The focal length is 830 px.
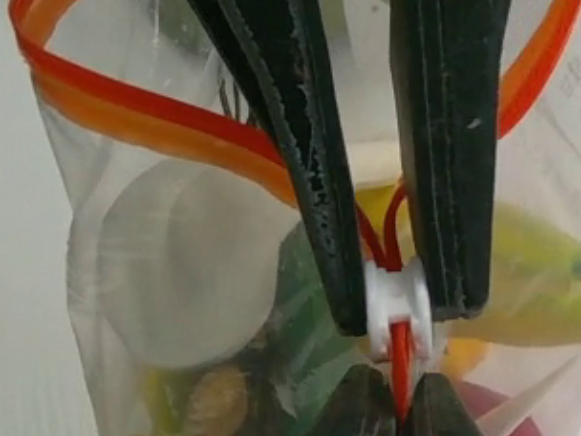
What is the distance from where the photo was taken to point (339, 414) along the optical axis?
118mm

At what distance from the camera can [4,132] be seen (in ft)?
1.436

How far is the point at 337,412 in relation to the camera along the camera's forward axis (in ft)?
0.393

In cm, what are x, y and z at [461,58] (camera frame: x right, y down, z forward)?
(2.2, -2.0, 10.5)

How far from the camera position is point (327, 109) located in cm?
11.0

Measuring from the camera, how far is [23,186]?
0.420 meters

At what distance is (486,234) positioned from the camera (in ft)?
0.375

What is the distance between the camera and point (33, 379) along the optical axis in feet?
1.193

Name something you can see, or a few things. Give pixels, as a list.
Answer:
- yellow banana (536, 264)

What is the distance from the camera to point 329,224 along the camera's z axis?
11.4 centimetres

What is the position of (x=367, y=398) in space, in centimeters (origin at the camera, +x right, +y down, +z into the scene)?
(1.1, 2.7, 11.9)
